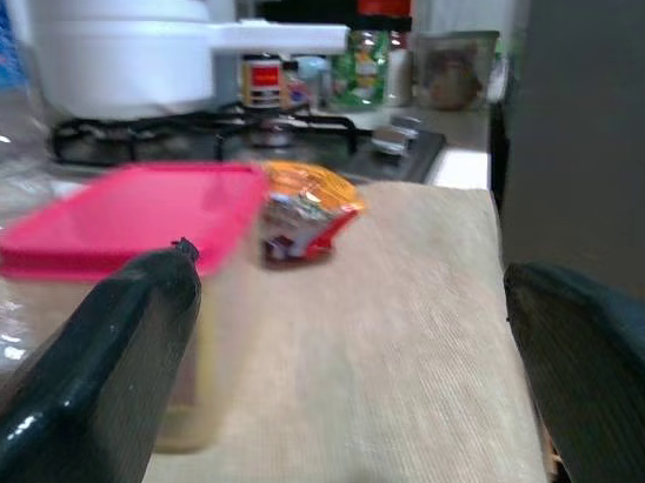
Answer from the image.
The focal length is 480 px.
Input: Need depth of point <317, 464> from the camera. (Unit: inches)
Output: 5.6 inches
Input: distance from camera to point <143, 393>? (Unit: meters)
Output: 0.072 meters
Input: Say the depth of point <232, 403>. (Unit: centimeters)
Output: 16.5 centimeters
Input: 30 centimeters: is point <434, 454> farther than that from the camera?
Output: no
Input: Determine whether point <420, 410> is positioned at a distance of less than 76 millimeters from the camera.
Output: no
